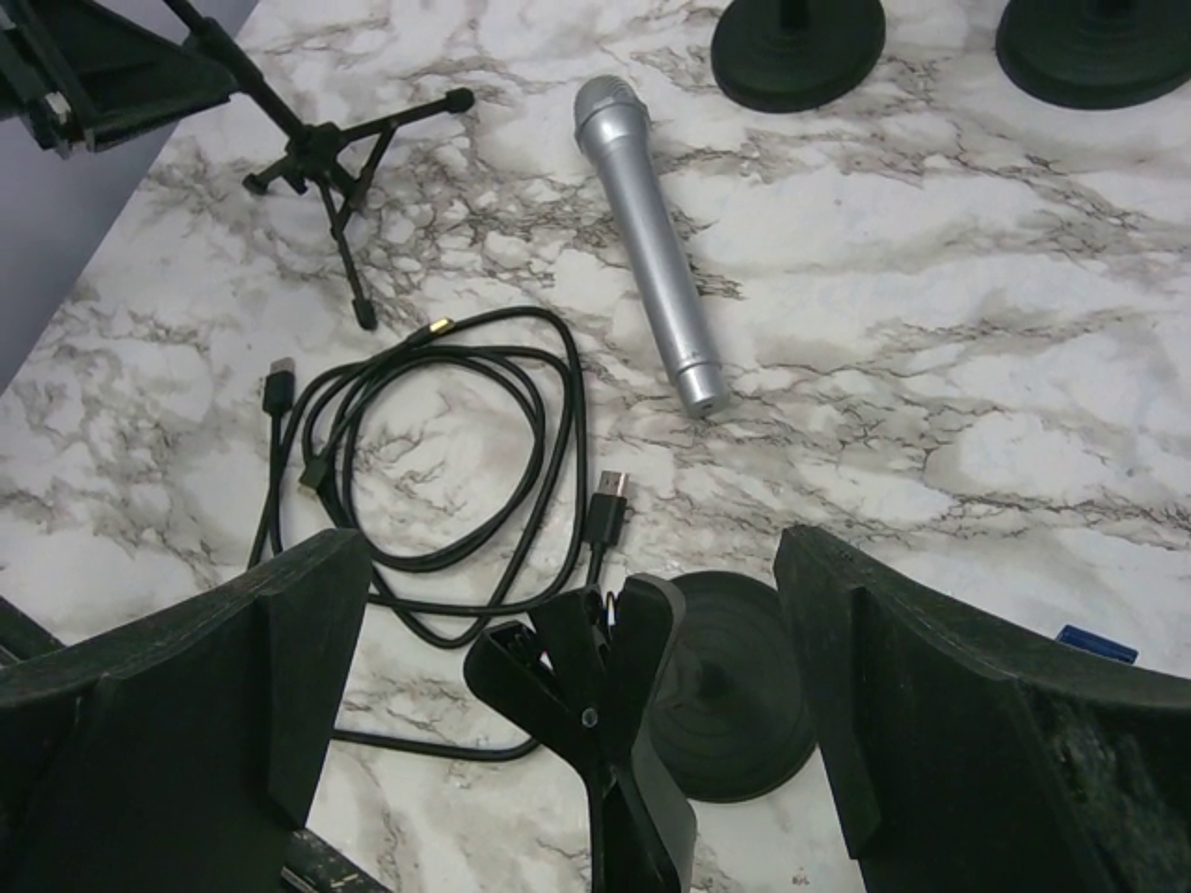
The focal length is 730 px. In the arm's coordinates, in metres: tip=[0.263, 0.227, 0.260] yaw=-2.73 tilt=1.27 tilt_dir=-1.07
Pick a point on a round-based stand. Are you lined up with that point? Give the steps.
Round-based stand: at (730, 720)
Where the gripper would land, going straight down: (724, 663)
Offset right in the picture ~ 0.000 m
Offset up in the picture ~ -0.026 m
Picture right, in the arm's axes = (cos(yaw), sin(yaw)) = (cos(-2.73), sin(-2.73)) = (-0.916, -0.400)
Picture up, in the arm's axes = (-sin(yaw), cos(yaw)) = (0.400, -0.916)
Move = offset right * picture right + offset up * picture up = 0.000 * (-0.916, -0.400) + (-0.026) * (0.400, -0.916) = (-0.010, 0.024) m
Goal = tip + move = (0.263, 0.227) + (-0.010, 0.024) = (0.253, 0.251) m
Distance to move = sqrt((-0.010)**2 + 0.024**2) = 0.026 m
Lined up (within 0.02 m)? 0.026 >= 0.02, so no
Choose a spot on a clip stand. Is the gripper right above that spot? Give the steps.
Clip stand: at (784, 54)
Where the gripper would land, going straight down: (724, 663)
Offset right in the picture ~ 0.067 m
Offset up in the picture ~ 0.368 m
Picture right, in the arm's axes = (cos(yaw), sin(yaw)) = (cos(-2.73), sin(-2.73)) = (-0.916, -0.400)
Picture up, in the arm's axes = (-sin(yaw), cos(yaw)) = (0.400, -0.916)
Move = offset right * picture right + offset up * picture up = 0.067 * (-0.916, -0.400) + 0.368 * (0.400, -0.916) = (0.086, -0.364) m
Goal = tip + move = (0.263, 0.227) + (0.086, -0.364) = (0.349, -0.137) m
Distance to move = sqrt(0.086**2 + (-0.364)**2) = 0.374 m
Lined up (within 0.02 m)? 0.374 >= 0.02, so no
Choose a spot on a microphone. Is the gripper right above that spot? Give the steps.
Microphone: at (609, 112)
Where the gripper would land, going straight down: (724, 663)
Offset right in the picture ~ -0.042 m
Offset up in the picture ~ 0.324 m
Picture right, in the arm's axes = (cos(yaw), sin(yaw)) = (cos(-2.73), sin(-2.73)) = (-0.916, -0.400)
Picture up, in the arm's axes = (-sin(yaw), cos(yaw)) = (0.400, -0.916)
Move = offset right * picture right + offset up * picture up = -0.042 * (-0.916, -0.400) + 0.324 * (0.400, -0.916) = (0.168, -0.280) m
Goal = tip + move = (0.263, 0.227) + (0.168, -0.280) = (0.431, -0.053) m
Distance to move = sqrt(0.168**2 + (-0.280)**2) = 0.327 m
Lined up (within 0.02 m)? 0.327 >= 0.02, so no
